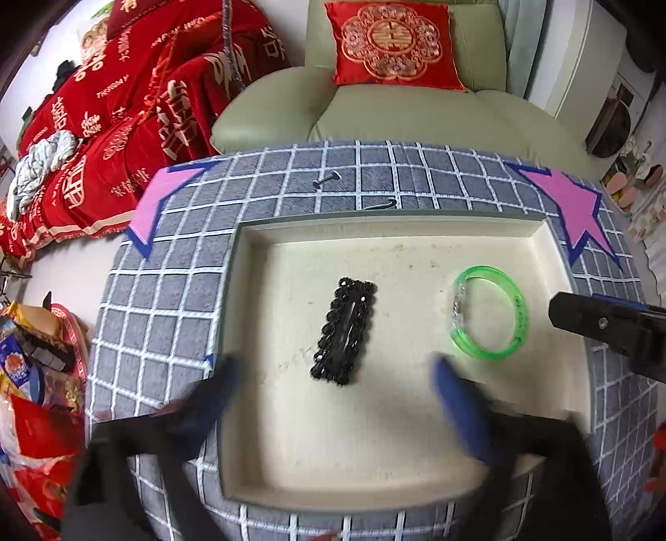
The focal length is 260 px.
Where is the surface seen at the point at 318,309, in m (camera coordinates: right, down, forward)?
(-0.014, 0.019, 0.197)

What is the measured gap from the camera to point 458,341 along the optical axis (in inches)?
6.83

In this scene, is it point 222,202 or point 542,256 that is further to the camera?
point 222,202

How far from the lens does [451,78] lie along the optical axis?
0.545m

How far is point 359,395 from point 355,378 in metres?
0.013

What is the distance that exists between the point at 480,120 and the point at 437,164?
0.419 meters

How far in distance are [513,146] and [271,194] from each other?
0.542m

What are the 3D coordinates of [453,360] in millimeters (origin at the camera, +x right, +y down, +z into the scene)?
(88, 57, 173)

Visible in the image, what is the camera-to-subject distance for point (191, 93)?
0.464 metres

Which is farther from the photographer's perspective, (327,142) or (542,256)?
(327,142)

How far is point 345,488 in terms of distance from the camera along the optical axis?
0.459ft

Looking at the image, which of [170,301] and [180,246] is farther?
[180,246]

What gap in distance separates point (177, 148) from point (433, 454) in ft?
2.982

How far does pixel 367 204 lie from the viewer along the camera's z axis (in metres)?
0.242

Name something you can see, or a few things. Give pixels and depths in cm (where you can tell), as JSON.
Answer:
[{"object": "black beaded hair clip", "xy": [346, 331], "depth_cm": 18.0}, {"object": "grey checked cloth", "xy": [174, 300], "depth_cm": 21.1}, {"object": "green translucent bangle", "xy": [488, 311]}, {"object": "cream tray", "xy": [416, 225], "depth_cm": 20.7}, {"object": "pale green armchair", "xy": [399, 112], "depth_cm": 49.2}]

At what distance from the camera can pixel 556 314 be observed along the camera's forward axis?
0.148 metres

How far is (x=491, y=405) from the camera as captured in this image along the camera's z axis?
0.071 metres

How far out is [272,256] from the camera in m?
0.220
